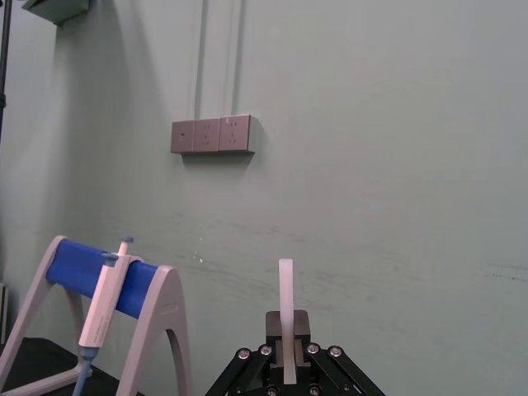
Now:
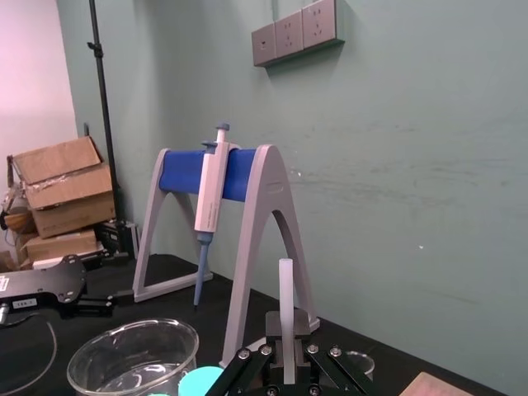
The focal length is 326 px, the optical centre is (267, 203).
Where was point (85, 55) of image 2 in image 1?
out of view
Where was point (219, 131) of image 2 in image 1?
[123, 243]
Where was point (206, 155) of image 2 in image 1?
[105, 267]
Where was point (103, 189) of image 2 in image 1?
out of view
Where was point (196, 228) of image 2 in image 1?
[81, 341]
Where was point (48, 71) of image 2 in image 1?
out of view
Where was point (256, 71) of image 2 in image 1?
[172, 156]
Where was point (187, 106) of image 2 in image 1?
[95, 169]
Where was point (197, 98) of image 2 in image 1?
[108, 164]
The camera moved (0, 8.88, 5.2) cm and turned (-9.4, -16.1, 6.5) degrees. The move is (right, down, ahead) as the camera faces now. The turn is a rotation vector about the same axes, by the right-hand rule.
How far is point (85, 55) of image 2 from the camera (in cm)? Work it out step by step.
Match in image 1: out of view, so can't triangulate
Depth by eye ~ 191.5 cm
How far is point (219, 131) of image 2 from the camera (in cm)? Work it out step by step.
Match in image 1: (123, 243)
Lens distortion: small
Without the rotation = (123, 243) rotated by (9.4, 16.1, -6.5) degrees = (225, 198)
Shift in y = 198 - 131 = 67 px
Pixels from centre = 198 - 203 = -5 px
Depth = (focal length * move down - pixels from centre * move ahead) / shift = (326 * 8.88 - (-5) * 5.2) / 67 = (2894.88 - (-26)) / 67 = 2920.88 / 67 = 43.6 cm
